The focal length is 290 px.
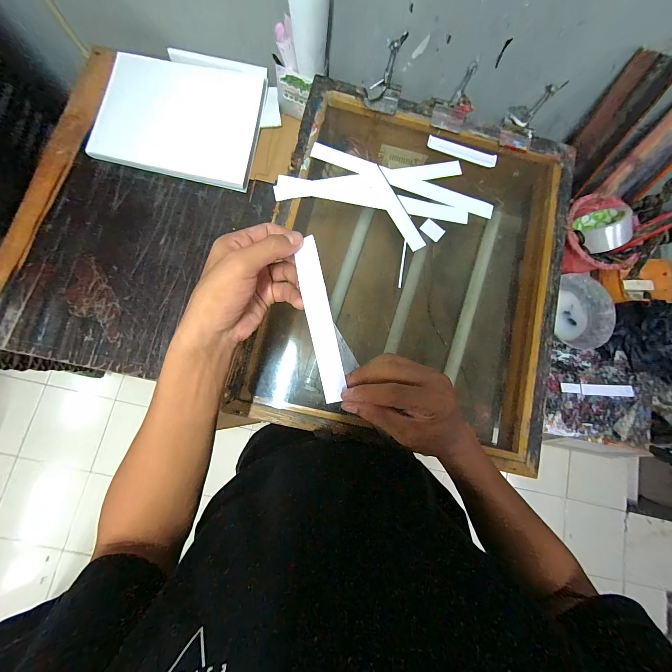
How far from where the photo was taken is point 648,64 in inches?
18.37

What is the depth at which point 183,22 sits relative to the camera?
597 mm

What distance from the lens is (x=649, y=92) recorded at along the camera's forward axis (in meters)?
0.49

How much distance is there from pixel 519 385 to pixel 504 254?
0.990 ft

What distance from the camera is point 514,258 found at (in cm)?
62.9

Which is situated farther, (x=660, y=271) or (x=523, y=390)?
(x=660, y=271)

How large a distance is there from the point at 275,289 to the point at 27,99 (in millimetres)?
892

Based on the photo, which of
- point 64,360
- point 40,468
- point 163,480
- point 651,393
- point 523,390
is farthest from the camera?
point 40,468

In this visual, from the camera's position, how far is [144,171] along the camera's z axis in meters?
0.63

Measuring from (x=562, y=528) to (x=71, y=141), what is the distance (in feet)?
7.28

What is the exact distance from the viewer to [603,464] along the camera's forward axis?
4.495 ft

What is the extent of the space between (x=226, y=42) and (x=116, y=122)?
0.29 metres

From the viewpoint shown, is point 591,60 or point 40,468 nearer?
point 591,60

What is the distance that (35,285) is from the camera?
22.59 inches

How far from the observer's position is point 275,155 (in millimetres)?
659

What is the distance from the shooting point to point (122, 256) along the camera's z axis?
0.59 m

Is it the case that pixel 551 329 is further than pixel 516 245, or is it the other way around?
pixel 516 245

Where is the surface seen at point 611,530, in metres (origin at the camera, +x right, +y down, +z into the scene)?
(1.278, 0.900, 1.345)

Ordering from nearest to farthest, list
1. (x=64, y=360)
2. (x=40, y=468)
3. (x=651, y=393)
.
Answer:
(x=64, y=360)
(x=651, y=393)
(x=40, y=468)

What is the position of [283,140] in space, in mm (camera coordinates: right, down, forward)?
(-119, -447, 664)

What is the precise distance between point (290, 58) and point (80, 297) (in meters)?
0.62

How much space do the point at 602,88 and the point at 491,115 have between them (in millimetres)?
177

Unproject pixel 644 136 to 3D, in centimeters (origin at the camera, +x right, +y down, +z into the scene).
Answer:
(58.7, -37.9, 55.2)
